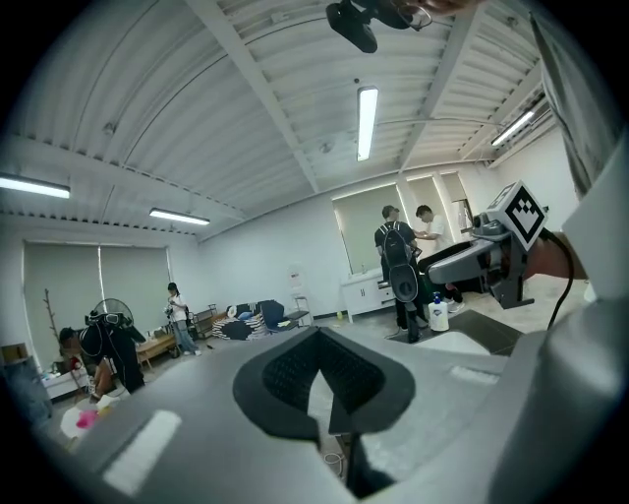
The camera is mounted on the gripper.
Q1. Estimate how far from the lens the surface at (419, 221) is. I need it in m.
A1. ~2.73 m.

Q2. How far back from the lens is the surface at (244, 220), in m?
A2. ~3.31 m.

Q3. So how far away from us is the surface at (293, 120) in this picture, in m?
A3. ~1.34 m.

Q4. Find the distance between the surface at (235, 295) and the surface at (223, 335). I need it in m.
A4. ~1.02 m.

Q5. What's the depth of the surface at (223, 335) in this frame, in m?
A5. ~2.72 m.

Q6. Check whether the distance from the camera to the surface at (247, 302) exceeds 2 m. Write 1 for yes and 0 for no.
A6. 1

